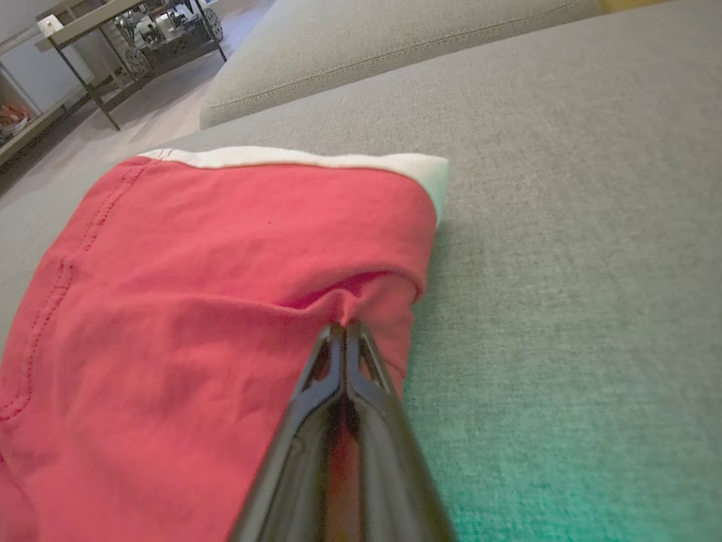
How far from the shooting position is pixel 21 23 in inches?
89.56

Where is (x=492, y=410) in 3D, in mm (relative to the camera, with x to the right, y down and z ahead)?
(37, 39, 103)

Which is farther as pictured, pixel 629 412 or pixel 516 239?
pixel 516 239

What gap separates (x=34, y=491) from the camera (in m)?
0.093

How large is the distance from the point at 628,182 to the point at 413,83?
166 millimetres

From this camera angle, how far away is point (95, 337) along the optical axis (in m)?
0.101

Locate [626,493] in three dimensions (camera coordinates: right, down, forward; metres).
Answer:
(0.061, 0.051, 0.083)

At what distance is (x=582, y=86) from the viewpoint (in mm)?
198

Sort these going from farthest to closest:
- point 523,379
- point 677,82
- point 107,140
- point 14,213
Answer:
1. point 107,140
2. point 14,213
3. point 677,82
4. point 523,379

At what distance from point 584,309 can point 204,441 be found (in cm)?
11.3

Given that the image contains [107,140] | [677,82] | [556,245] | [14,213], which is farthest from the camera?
[107,140]

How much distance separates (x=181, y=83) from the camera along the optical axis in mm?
2135

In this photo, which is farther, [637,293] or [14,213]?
[14,213]

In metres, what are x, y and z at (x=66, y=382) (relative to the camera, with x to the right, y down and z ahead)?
(-0.087, 0.032, 0.100)

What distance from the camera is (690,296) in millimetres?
109

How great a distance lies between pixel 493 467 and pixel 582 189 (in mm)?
109

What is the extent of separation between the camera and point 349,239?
103mm

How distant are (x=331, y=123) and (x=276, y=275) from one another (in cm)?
18.5

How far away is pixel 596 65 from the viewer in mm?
211

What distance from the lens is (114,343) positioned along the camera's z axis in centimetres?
9.8

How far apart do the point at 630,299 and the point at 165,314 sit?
13.3 centimetres

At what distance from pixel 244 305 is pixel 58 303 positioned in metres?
0.080
